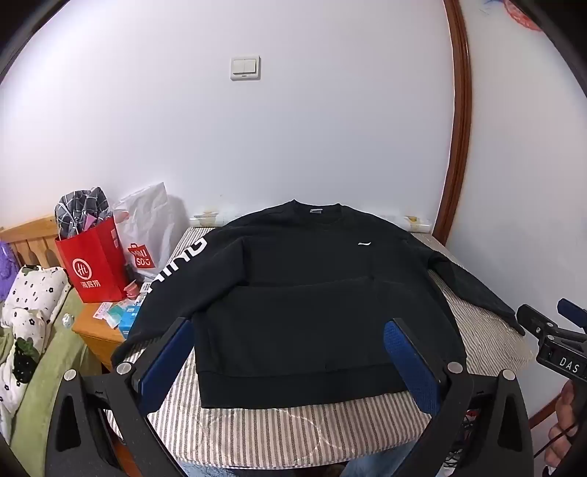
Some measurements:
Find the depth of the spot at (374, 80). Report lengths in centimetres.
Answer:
Its depth is about 54.3cm.
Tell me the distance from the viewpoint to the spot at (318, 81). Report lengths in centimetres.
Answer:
The camera is 54.4cm from the spot at (318, 81).
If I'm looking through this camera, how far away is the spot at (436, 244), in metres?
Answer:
Somewhere near 0.694m.
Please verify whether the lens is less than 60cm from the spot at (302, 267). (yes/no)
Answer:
yes
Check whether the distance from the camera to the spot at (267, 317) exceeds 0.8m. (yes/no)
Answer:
no
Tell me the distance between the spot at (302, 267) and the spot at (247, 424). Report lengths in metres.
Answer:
I'd say 0.348m.
